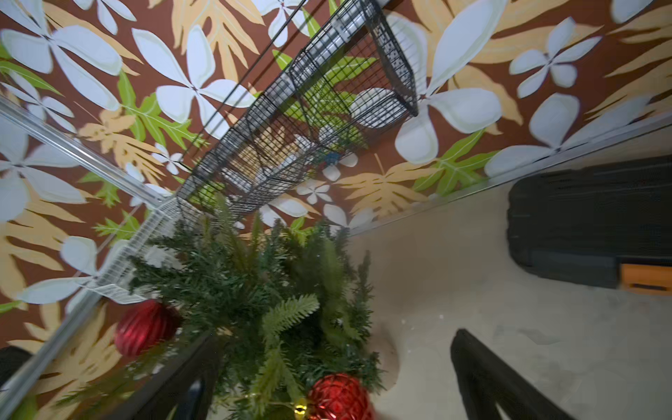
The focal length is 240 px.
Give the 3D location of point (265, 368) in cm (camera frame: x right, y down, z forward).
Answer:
(-4.9, 10.4, 16.5)

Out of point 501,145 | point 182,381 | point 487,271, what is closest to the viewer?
point 182,381

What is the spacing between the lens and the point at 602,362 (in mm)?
266

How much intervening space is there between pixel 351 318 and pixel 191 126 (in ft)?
1.77

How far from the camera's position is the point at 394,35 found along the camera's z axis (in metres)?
0.32

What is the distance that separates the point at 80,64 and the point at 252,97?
1.182ft

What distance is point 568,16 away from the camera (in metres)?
0.31

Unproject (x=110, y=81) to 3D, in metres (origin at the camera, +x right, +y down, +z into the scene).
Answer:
(-0.471, -0.251, 0.494)

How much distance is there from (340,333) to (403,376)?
19.9 centimetres

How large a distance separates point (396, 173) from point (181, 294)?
0.46 meters

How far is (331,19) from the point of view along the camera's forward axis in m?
0.32

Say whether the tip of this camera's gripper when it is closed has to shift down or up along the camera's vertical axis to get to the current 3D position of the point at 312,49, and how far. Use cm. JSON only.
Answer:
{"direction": "up", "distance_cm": 27.5}

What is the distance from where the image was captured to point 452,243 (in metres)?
0.47

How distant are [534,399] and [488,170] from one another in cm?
53.1

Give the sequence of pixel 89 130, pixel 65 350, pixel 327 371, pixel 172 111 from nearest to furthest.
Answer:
pixel 327 371
pixel 172 111
pixel 65 350
pixel 89 130

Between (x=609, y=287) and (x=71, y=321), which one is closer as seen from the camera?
(x=609, y=287)

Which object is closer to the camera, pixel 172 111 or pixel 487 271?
pixel 487 271

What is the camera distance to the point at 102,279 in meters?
0.63

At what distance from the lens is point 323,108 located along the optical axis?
45.9 centimetres

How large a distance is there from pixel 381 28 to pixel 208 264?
37.4cm

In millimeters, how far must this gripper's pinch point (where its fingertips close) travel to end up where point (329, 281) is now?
197

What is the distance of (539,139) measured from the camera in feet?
1.42

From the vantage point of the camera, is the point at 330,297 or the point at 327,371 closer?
the point at 327,371

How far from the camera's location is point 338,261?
29.8 centimetres

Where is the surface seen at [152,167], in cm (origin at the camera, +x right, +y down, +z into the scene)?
(-53.0, -11.3, 68.6)

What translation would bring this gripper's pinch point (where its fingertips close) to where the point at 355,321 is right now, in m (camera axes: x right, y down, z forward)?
(0.022, 0.062, 0.160)

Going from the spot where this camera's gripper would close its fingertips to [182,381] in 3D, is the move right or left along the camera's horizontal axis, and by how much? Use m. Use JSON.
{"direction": "left", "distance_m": 0.048}
